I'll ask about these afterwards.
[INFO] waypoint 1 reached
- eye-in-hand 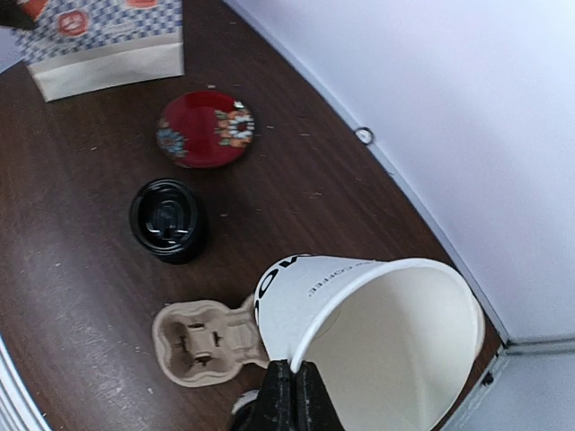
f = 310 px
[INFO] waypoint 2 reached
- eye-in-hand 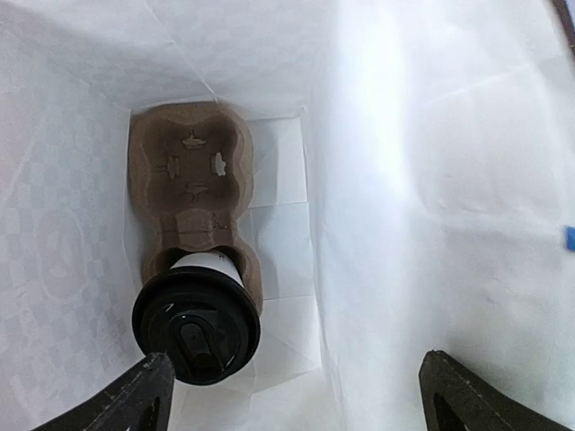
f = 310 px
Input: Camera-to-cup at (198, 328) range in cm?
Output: Approx. 17.7 cm
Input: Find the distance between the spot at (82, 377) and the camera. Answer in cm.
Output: Approx. 13.4 cm
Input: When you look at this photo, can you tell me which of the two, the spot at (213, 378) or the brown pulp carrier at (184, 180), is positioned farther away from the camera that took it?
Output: The brown pulp carrier at (184, 180)
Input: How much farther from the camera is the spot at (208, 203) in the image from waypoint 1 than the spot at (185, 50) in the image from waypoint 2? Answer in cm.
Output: 29.4 cm
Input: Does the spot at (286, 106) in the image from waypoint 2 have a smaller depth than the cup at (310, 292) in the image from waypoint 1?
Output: Nope
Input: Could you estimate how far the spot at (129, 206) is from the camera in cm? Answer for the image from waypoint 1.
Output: Approx. 40.8 cm
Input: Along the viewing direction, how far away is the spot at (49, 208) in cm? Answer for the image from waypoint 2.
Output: Approx. 12.8 cm
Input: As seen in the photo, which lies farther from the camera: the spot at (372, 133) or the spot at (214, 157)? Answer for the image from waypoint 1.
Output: The spot at (372, 133)
